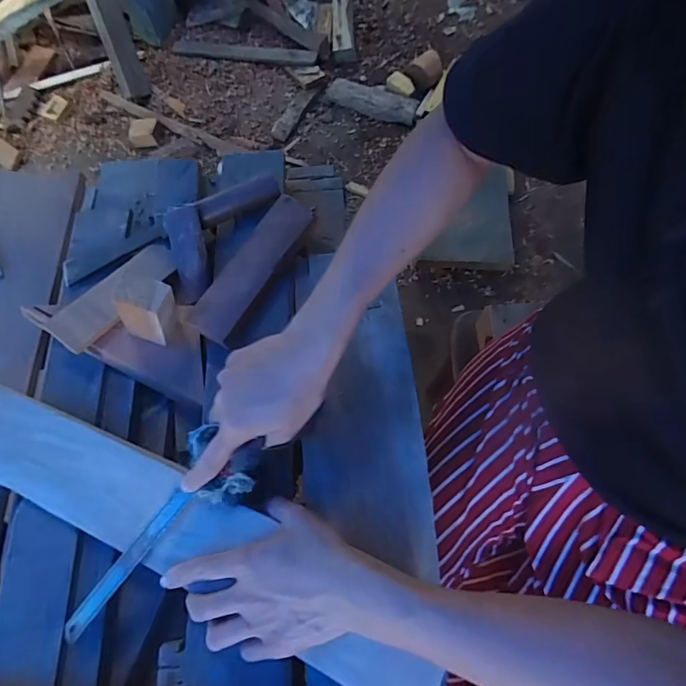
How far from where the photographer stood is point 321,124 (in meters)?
1.50

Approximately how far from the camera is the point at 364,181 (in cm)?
138.8

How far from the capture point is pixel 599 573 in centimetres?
44.3

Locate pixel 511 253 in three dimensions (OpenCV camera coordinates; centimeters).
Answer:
(43.2, -22.9, 118.5)

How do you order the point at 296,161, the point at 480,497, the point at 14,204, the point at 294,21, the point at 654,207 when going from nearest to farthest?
the point at 654,207 < the point at 480,497 < the point at 14,204 < the point at 296,161 < the point at 294,21

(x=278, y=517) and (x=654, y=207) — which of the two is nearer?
(x=654, y=207)

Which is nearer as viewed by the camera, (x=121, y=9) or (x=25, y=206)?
(x=25, y=206)

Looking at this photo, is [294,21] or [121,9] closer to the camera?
[121,9]

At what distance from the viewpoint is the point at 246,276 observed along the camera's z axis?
0.50 m

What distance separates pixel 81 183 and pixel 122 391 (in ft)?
1.09

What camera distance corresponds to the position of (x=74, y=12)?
152.3 cm

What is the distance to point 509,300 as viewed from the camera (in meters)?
1.26

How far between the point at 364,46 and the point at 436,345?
44.27 inches

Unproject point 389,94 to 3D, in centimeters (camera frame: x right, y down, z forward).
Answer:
(15.1, -81.0, 151.1)

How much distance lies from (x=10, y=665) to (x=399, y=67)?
1763 millimetres

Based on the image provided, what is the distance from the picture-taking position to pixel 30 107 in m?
1.55

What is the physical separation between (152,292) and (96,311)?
8.6 cm

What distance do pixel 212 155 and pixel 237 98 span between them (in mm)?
239

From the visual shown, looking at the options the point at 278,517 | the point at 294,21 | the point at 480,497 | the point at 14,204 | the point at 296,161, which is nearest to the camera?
the point at 278,517

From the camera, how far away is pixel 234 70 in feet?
5.23

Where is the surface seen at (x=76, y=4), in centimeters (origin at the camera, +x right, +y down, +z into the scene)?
(-86.6, -110.1, 150.5)

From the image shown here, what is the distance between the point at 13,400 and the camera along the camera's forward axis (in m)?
0.45

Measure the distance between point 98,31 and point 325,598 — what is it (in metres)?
1.91
